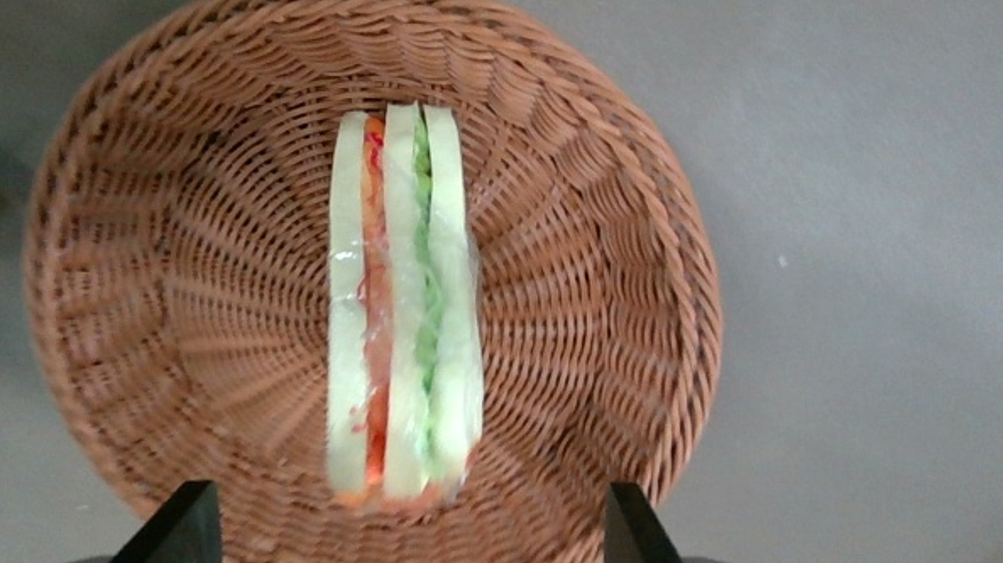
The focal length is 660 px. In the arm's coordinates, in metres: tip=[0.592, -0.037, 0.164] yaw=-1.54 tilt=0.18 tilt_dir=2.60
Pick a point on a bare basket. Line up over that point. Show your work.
Bare basket: at (178, 293)
Spot straight below the gripper: (443, 390)
Gap right in the picture ≈ -0.144 m
Gap up in the picture ≈ -0.005 m (as if seen from straight overhead; perspective puts the point's pixel above the landing spot)
Picture right, in the arm's axes = (cos(yaw), sin(yaw)) = (cos(-1.54), sin(-1.54)) = (0.031, -1.000)
Picture up, in the arm's axes = (-sin(yaw), cos(yaw)) = (1.000, 0.031)
Move = gap right × picture right + gap up × picture up = -0.144 × (0.031, -1.000) + (-0.005) × (1.000, 0.031) = (-0.009, 0.144) m
Goal = tip + move = (0.592, -0.037) + (-0.009, 0.144) = (0.583, 0.107) m
Distance to move = √((-0.009)² + 0.144²) = 0.144 m
Lined up already (within 0.02 m)? 0.144 ≥ 0.02, so no
